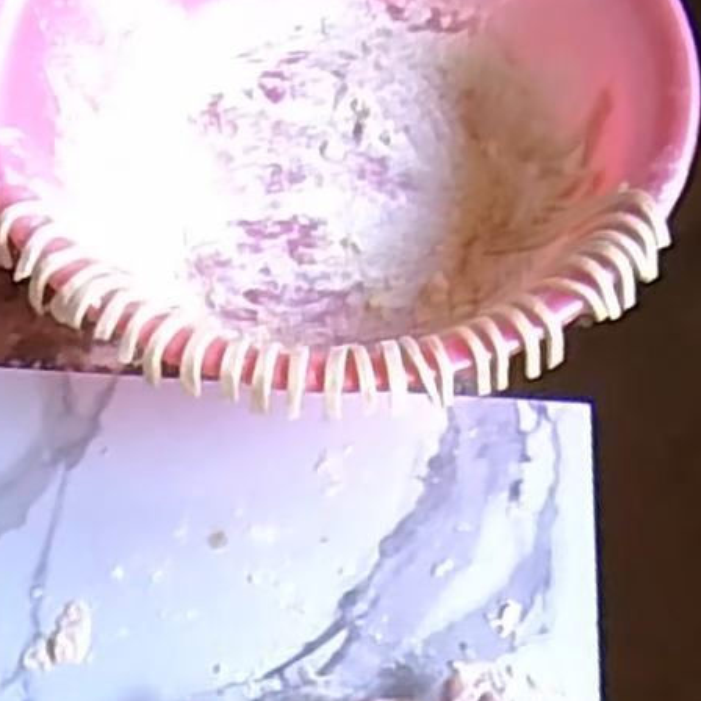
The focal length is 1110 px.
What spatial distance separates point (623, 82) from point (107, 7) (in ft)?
1.11

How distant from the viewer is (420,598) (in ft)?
2.04

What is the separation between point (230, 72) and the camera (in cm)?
81.4

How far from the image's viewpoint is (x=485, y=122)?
2.623 ft

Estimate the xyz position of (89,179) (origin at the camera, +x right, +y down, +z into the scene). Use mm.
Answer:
(-167, -108, 725)

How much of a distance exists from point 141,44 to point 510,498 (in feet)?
1.31

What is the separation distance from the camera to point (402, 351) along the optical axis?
58.1 cm

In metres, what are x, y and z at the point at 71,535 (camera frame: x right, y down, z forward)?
(-0.162, 0.107, 0.632)

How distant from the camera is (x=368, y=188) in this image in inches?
30.23

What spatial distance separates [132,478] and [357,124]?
0.988 feet

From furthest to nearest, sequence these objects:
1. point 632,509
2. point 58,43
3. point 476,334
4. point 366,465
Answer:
point 632,509 → point 58,43 → point 366,465 → point 476,334

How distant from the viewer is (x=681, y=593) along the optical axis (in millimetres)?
1657

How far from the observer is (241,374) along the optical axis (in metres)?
0.57

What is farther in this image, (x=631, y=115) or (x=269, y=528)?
(x=631, y=115)

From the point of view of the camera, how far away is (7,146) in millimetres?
640

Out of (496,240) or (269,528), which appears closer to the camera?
(269,528)

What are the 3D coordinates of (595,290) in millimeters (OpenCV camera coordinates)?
(129, -31, 605)

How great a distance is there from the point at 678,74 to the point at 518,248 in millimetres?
137

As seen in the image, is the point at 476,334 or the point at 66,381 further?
the point at 66,381

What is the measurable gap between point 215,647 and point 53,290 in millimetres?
213

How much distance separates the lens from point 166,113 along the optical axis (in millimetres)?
784

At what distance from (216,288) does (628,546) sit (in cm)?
116.6

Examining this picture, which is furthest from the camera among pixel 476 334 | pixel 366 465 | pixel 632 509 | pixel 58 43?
pixel 632 509
